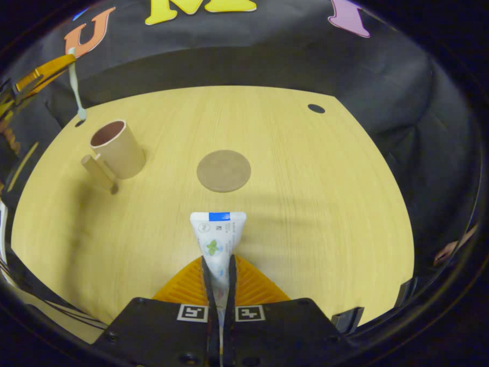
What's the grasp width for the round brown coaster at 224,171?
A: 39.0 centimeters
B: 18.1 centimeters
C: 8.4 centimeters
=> C
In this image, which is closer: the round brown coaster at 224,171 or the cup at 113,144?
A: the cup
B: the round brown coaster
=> A
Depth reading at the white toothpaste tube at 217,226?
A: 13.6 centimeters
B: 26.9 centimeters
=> A
